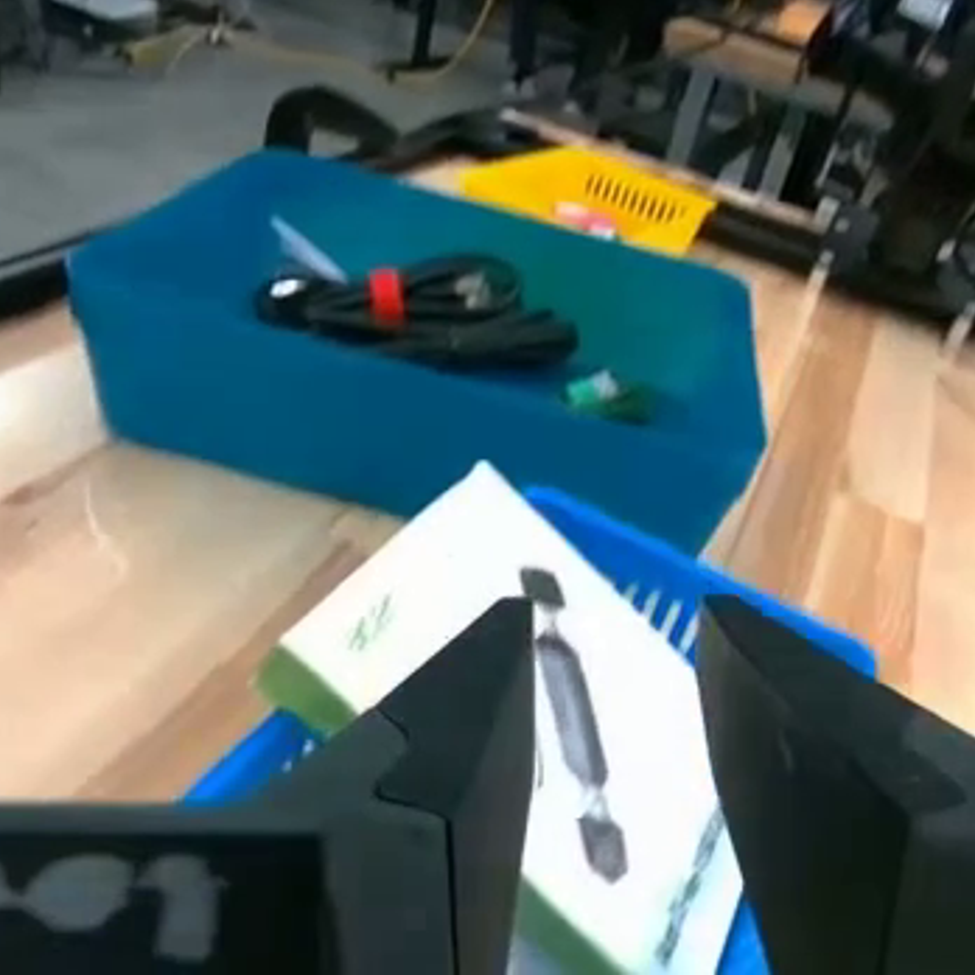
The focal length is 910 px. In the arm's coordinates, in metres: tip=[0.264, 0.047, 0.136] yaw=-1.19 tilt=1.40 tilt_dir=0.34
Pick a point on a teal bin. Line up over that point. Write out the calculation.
Teal bin: at (348, 424)
Where the gripper would land: below the image
Error right in the image ~ -0.060 m
Error up in the image ~ 0.205 m
Image right, in the arm's axes = (cos(yaw), sin(yaw)) = (cos(-1.19), sin(-1.19)) = (0.372, -0.928)
Image up, in the arm's axes = (-sin(yaw), cos(yaw)) = (0.928, 0.372)
Move = error right * image right + error up * image up = -0.060 * (0.372, -0.928) + 0.205 * (0.928, 0.372) = (0.168, 0.132) m
Goal = tip + move = (0.264, 0.047) + (0.168, 0.132) = (0.432, 0.179) m
Length of the move = sqrt(0.168**2 + 0.132**2) = 0.214 m
Already lined up (within 0.02 m)? 0.214 >= 0.02, so no
